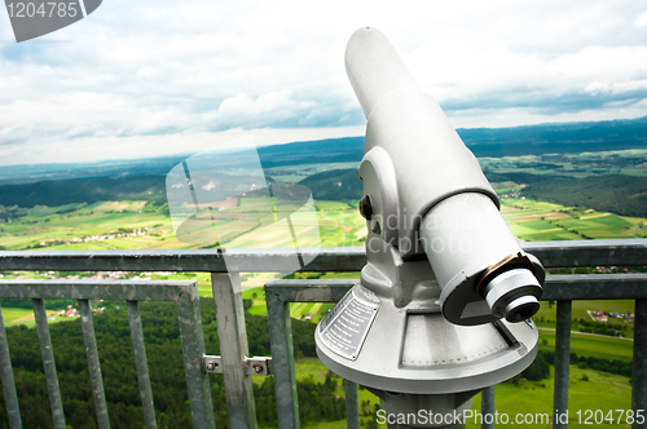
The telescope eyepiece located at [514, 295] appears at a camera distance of 62.3 centimeters.
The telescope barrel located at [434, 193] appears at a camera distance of 69.0 centimeters.
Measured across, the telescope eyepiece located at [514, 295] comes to 7.0 centimeters.
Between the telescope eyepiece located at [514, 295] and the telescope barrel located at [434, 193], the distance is 18.1 centimeters.
